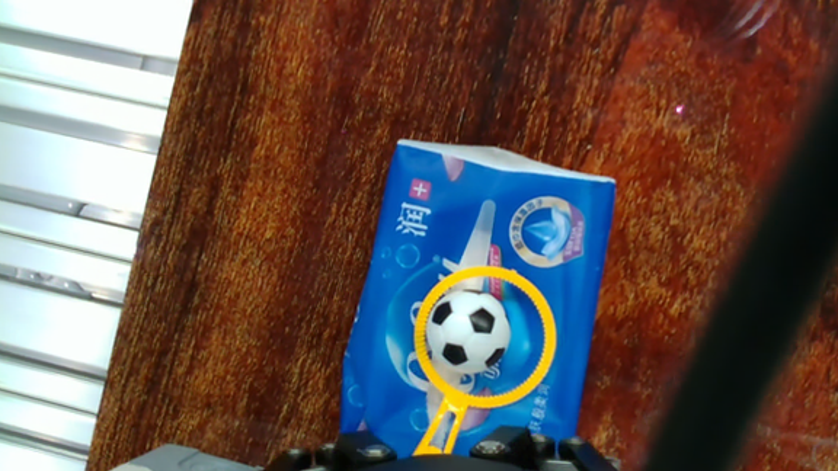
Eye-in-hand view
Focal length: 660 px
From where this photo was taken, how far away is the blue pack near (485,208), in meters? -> Close to 0.278 m.
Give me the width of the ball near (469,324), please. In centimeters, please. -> It's about 3.4 cm across.
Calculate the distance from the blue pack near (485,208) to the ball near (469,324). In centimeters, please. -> ~5.1 cm
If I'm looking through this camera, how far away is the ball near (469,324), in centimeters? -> It's 26.2 cm away.
